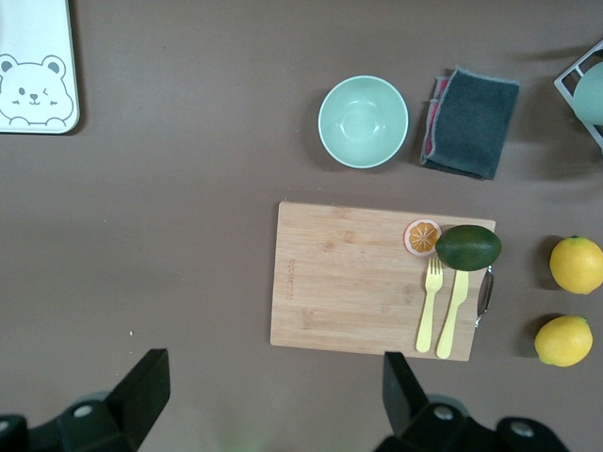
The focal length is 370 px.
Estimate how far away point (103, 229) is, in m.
0.581
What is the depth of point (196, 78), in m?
0.530
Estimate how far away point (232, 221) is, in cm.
57.2
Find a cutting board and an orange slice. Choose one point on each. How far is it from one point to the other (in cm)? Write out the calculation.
Cutting board: pixel (349, 294), depth ≈ 57.4 cm
Orange slice: pixel (421, 234), depth ≈ 54.7 cm
Gap in the image plane ≈ 14.1 cm
Depth gap = 57.4 - 54.7 = 2.7 cm
Straight-line distance = √(gap in the image plane² + depth gap²) = √(14.1² + 2.7²) = 14.4 cm
